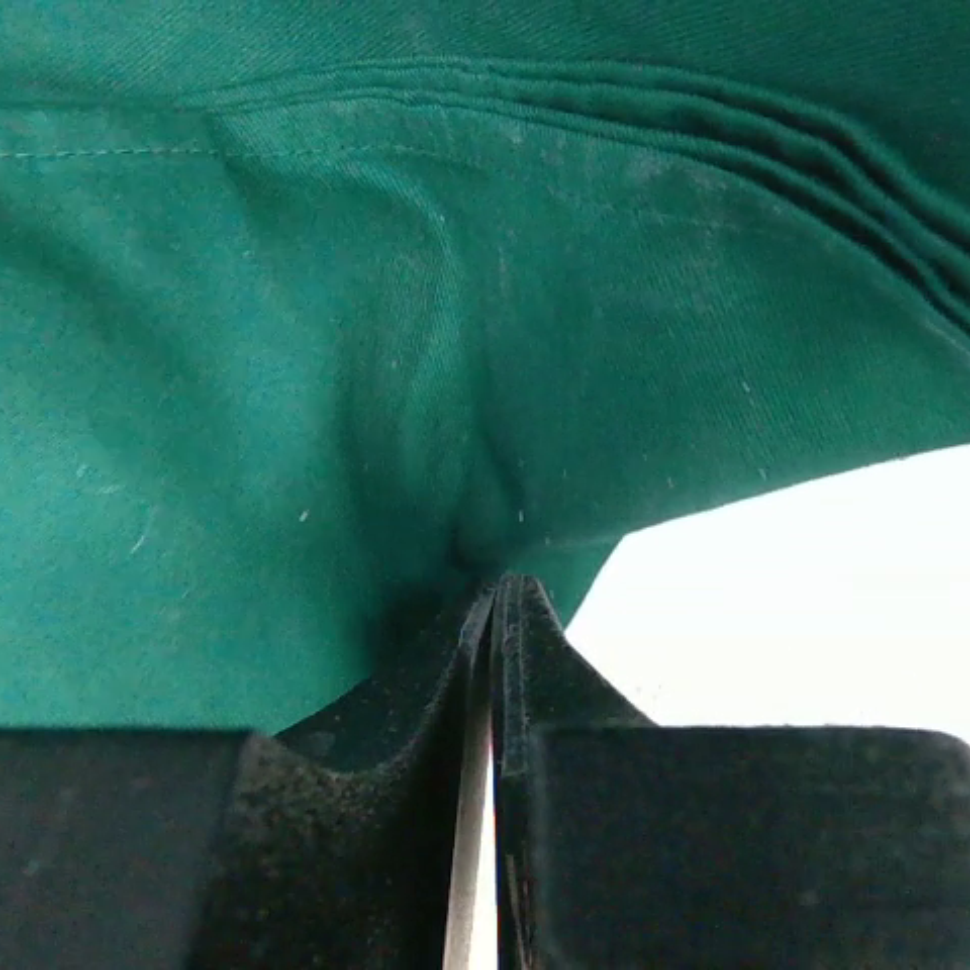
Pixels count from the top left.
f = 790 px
By how much, and which way, is the green cloth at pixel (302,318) off to the side of the gripper (millimeters)?
Answer:
Left: 37 mm
With 17 mm more along my pointing direction, would I still be short of the green cloth?
Answer:
Yes
